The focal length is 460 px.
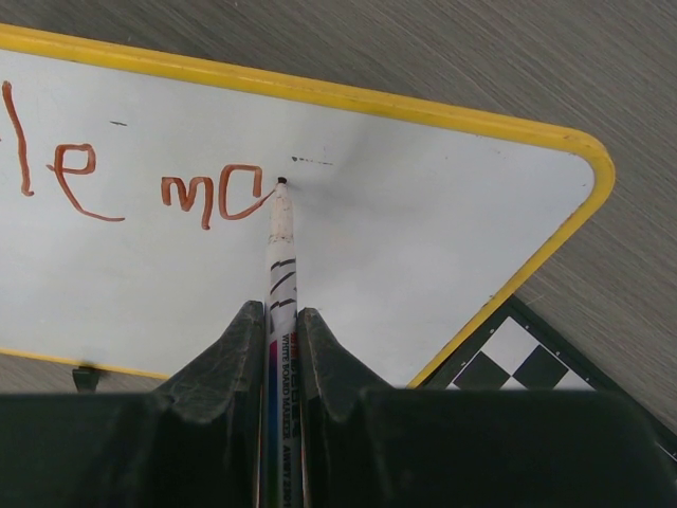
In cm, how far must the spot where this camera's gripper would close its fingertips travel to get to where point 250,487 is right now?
6.4

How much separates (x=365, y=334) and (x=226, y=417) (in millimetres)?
212

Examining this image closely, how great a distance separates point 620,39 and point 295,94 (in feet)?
1.210

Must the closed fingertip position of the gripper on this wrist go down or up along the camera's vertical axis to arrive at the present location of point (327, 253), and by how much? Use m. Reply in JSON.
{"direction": "up", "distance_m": 0.020}

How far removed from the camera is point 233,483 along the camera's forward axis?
0.061m

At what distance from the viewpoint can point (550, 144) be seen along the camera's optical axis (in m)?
0.158

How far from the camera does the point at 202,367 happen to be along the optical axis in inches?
3.52

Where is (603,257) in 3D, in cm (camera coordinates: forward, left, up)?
(41.2, -22.4, -0.3)

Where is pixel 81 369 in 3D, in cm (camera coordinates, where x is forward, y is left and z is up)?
(33.7, 20.1, -9.1)

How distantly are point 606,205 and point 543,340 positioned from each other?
0.126 meters

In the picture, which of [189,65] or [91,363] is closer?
[189,65]

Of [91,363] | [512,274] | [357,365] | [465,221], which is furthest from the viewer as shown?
[91,363]

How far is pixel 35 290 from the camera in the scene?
0.249m

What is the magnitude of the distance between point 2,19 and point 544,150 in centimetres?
39.8

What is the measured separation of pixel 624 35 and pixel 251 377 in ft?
1.454

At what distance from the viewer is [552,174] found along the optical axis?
0.168 metres

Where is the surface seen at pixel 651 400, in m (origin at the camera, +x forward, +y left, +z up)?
(0.433, -0.277, -0.131)

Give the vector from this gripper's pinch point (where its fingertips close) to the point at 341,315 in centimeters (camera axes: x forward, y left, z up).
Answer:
(10.5, -2.0, -1.4)

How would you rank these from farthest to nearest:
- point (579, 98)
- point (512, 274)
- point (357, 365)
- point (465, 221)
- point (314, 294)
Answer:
point (579, 98) → point (314, 294) → point (512, 274) → point (465, 221) → point (357, 365)

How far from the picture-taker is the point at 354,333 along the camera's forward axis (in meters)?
0.267

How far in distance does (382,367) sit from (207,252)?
0.475 feet

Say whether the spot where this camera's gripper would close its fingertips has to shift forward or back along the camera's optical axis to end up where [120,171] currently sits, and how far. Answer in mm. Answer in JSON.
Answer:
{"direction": "forward", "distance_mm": 25}

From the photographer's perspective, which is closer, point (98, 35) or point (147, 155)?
point (147, 155)

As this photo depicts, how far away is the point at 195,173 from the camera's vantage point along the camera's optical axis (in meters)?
0.172

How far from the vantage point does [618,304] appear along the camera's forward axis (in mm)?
418

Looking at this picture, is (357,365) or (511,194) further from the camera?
(511,194)

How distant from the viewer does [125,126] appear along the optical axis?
15.5cm
